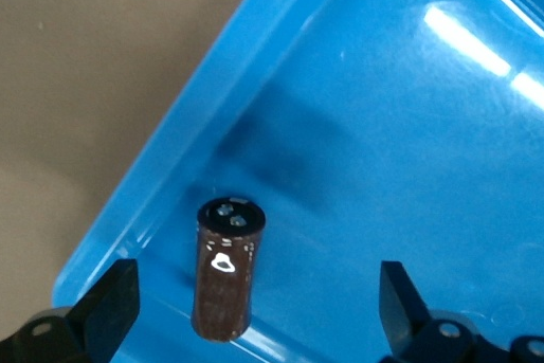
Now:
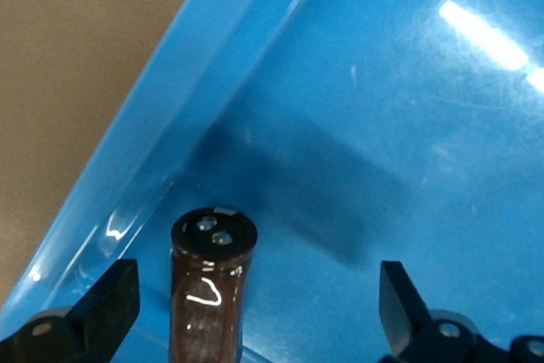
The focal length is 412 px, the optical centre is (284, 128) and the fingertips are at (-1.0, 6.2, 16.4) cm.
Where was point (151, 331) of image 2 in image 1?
[173, 303]
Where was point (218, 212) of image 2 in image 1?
[233, 201]
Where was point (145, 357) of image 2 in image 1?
[168, 323]
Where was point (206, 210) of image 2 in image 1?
[224, 199]
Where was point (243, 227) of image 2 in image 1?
[255, 213]
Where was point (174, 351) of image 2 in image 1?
[196, 314]
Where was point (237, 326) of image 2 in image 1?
[248, 294]
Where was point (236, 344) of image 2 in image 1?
[246, 309]
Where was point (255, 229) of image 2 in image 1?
[264, 214]
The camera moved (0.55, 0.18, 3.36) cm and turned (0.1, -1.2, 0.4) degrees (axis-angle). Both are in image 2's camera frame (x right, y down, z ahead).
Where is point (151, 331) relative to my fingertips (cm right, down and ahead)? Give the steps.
Same point in image 1: (173, 303)
Lens distortion: small
With the camera's turn undone = (173, 303) rotated by (-0.1, 1.2, -0.4) degrees = (183, 304)
Disparity in x = 183 − 151 = 32 px
Pixels from centre = 183 − 284 = -101 px
Depth = (focal length × move right − pixels from centre × move ahead) / disparity = (412 × 0.55 − (-101) × 3.36) / 32 = (226.6 − (-339.36)) / 32 = 565.96 / 32 = 17.7 cm
Right of the camera = (x − centre x) × depth / focal length = (151 − 284) × 17.7 / 412 = -5.7 cm
Down from the camera = (y − centre y) × depth / focal length = (331 − 128) × 17.7 / 412 = 8.7 cm
From the fingertips = (right, down, depth) − fingertips = (-5.7, 8.7, 17.7) − (-1.0, 6.2, 16.4) = (-4.7, 2.5, 1.3) cm
Would closing now pinch that exact spot? no
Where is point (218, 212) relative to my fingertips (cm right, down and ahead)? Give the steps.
Same point in image 1: (233, 201)
Lens distortion: small
With the camera's turn undone = (233, 201) rotated by (-0.1, 1.2, -0.4) degrees = (242, 202)
Disparity in x = 242 − 218 = 24 px
Pixels from centre = 242 − 284 = -42 px
Depth = (focal length × move right − pixels from centre × move ahead) / disparity = (412 × 0.55 − (-42) × 3.36) / 24 = (226.6 − (-141.12)) / 24 = 367.72 / 24 = 15.3 cm
Right of the camera = (x − centre x) × depth / focal length = (218 − 284) × 15.3 / 412 = -2.5 cm
Down from the camera = (y − centre y) × depth / focal length = (212 − 128) × 15.3 / 412 = 3.1 cm
From the fingertips = (right, down, depth) − fingertips = (-2.5, 3.1, 15.3) − (-1.0, 6.2, 16.4) = (-1.5, -3.1, -1.1) cm
Would closing now pinch that exact spot? no
